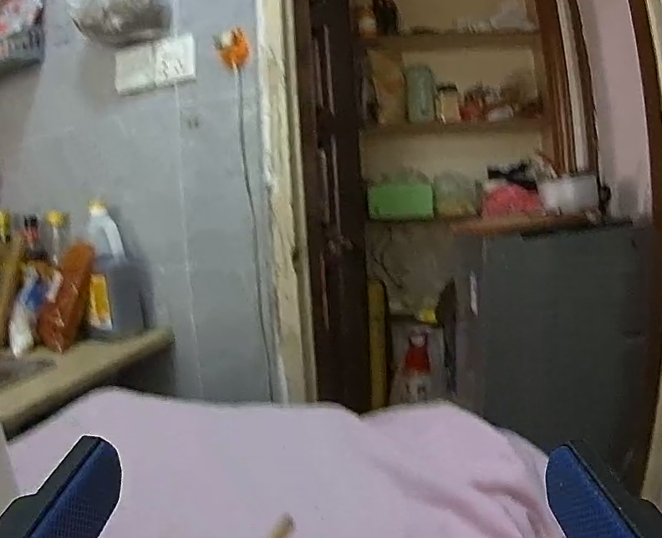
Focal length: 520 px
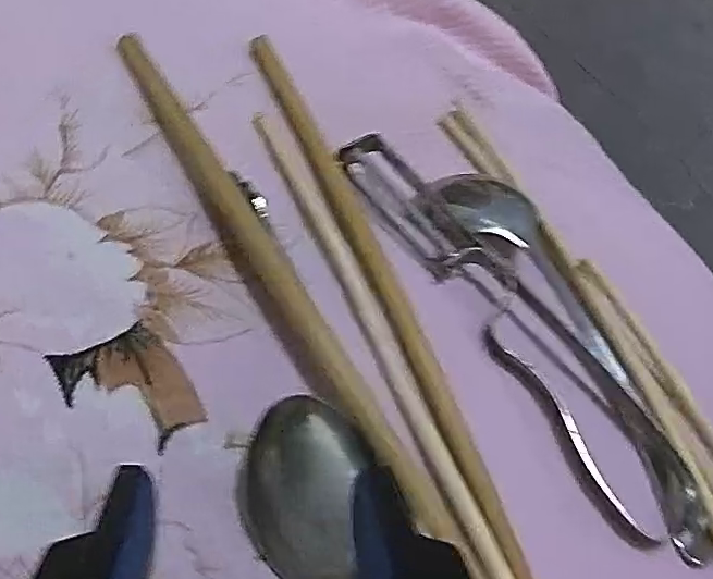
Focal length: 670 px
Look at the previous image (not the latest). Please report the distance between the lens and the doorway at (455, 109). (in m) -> Around 1.99 metres
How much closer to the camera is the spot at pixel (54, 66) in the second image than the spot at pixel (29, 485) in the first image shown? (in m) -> 0.16 metres
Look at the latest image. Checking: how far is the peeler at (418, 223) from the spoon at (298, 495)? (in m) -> Around 0.10 metres
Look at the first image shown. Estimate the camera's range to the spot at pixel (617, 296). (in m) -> Around 1.10 metres
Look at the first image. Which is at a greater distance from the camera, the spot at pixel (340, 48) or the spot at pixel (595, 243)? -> The spot at pixel (340, 48)
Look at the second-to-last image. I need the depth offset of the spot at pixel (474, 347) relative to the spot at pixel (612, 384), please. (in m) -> Around 0.17 metres
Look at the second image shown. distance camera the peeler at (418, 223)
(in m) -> Around 0.21 metres
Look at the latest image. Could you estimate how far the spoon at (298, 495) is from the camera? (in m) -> Around 0.13 metres
